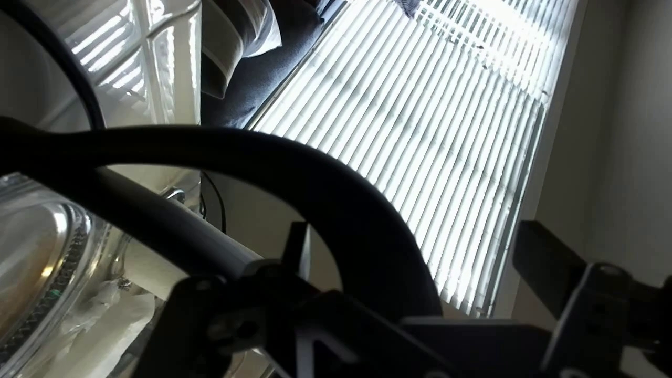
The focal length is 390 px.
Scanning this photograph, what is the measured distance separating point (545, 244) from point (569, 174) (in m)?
1.847

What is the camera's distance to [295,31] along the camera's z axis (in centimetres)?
115.7

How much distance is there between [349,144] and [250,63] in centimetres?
56.4

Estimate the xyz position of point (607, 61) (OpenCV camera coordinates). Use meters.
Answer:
(1.471, -0.711, 2.116)

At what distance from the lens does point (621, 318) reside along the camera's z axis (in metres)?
0.088

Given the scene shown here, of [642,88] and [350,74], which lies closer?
[350,74]

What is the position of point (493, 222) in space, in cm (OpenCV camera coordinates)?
(62.7, 13.2, 156.9)

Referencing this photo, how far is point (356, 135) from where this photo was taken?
1539 mm

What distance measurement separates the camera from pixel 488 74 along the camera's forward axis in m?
1.893

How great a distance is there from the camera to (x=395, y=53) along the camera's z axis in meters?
1.769

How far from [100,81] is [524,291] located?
154.4 centimetres

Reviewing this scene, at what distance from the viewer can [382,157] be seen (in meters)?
1.534

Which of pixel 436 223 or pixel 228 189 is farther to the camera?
pixel 436 223

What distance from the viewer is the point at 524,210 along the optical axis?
1.593 metres

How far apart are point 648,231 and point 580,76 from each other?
3.038 feet

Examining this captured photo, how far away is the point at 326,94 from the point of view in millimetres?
1572

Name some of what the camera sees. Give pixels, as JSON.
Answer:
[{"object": "black arched handle", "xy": [336, 189]}]
